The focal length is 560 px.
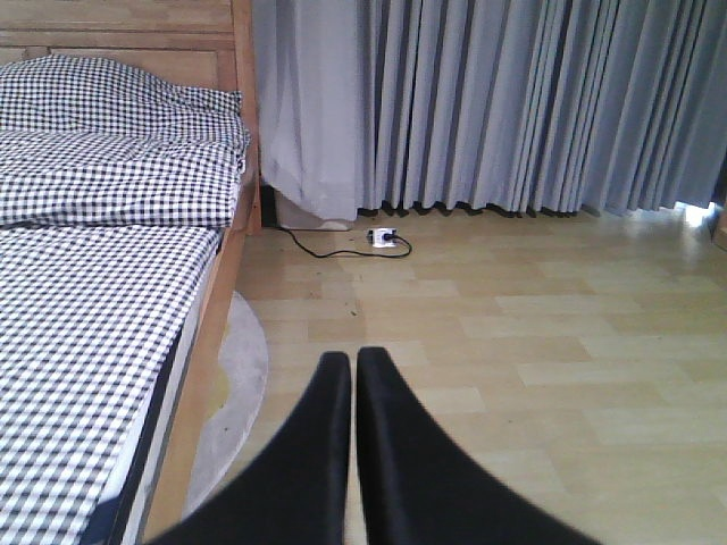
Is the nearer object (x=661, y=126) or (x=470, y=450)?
(x=470, y=450)

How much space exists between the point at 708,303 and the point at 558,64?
111.4cm

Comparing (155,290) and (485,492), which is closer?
(485,492)

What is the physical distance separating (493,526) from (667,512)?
1439mm

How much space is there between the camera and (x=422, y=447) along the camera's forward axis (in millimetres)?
80

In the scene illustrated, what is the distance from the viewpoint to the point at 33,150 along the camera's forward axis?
1.409 m

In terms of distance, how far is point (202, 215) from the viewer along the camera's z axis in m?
1.270

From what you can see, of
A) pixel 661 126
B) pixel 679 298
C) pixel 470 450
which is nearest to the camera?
pixel 470 450

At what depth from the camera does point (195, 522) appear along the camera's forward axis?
6.1cm

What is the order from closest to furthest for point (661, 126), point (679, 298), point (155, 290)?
point (155, 290)
point (679, 298)
point (661, 126)

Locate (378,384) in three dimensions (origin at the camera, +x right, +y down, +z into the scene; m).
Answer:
(0.005, 0.024, 0.100)

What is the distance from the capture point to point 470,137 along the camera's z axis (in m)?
2.487

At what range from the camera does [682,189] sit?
2668 millimetres

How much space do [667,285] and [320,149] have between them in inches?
55.71

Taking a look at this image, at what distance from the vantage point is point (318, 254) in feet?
7.319

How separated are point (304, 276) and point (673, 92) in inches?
70.24

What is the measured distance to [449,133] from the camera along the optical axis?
2480 mm

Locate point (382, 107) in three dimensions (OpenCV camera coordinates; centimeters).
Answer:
(12.8, -59.4, 236.6)

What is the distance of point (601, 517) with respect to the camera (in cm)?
120.3

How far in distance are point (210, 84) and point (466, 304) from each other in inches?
48.09

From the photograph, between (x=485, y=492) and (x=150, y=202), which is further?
(x=150, y=202)

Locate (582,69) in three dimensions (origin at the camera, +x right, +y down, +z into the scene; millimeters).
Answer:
(971, -754, 2393)

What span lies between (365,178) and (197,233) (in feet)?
4.339
